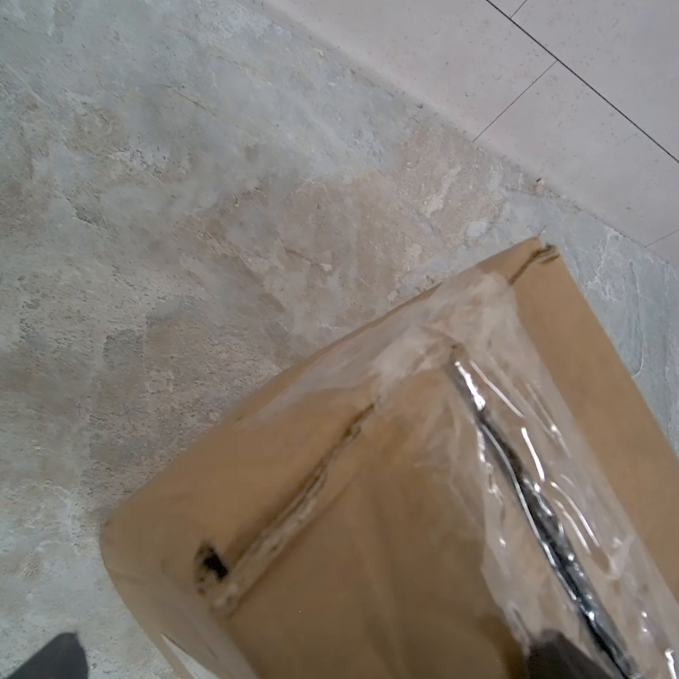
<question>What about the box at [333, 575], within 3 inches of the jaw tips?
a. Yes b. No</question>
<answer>a</answer>
